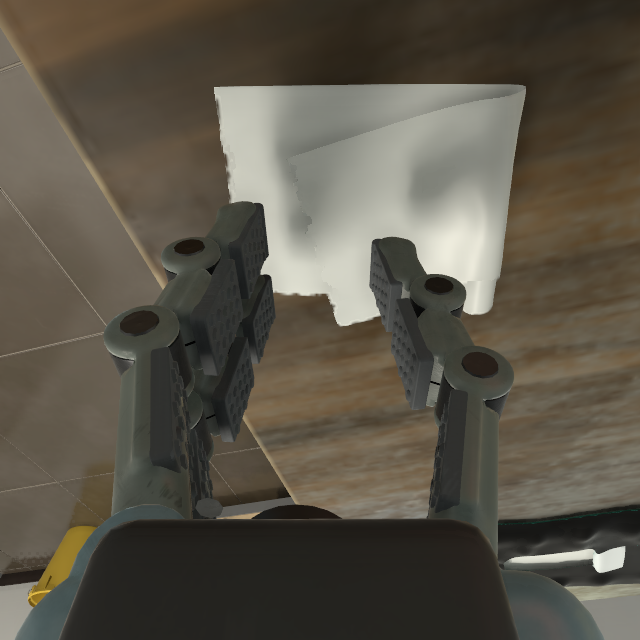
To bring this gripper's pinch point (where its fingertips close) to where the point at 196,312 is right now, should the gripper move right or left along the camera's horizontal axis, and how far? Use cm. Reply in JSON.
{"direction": "left", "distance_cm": 2.6}

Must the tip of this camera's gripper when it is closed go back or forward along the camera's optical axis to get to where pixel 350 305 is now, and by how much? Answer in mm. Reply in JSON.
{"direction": "forward", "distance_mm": 51}

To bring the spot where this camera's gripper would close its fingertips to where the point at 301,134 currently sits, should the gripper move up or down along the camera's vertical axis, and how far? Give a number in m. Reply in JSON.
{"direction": "up", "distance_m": 0.047}

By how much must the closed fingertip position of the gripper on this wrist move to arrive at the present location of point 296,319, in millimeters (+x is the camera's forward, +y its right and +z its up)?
(58, -11, -14)

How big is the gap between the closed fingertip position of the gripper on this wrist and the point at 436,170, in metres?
0.055

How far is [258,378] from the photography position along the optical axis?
0.227 m

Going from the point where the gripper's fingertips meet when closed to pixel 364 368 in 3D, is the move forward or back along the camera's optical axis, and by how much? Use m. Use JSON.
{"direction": "forward", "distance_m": 0.078}

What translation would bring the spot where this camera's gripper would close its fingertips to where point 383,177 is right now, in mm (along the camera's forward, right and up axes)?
(13, 22, 36)

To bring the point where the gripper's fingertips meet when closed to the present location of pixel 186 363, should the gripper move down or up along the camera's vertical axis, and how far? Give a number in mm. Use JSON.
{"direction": "down", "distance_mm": 23}

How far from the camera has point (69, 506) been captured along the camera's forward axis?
1800 mm

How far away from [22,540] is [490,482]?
2.505m

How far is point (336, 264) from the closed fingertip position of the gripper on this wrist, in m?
0.038

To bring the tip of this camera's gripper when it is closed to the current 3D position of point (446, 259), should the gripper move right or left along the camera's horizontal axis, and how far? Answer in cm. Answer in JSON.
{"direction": "right", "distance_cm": 4.9}

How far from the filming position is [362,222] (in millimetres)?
168

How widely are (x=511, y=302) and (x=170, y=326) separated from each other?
0.154 m

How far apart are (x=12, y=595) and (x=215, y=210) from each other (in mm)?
2741

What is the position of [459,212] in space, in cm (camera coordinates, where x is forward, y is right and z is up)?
(16.2, 5.0, 3.8)

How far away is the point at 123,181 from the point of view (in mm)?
162

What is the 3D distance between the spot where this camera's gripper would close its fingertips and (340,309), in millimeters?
54

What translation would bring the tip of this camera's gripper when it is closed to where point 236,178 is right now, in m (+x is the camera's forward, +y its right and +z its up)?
(0.012, -0.029, 0.035)
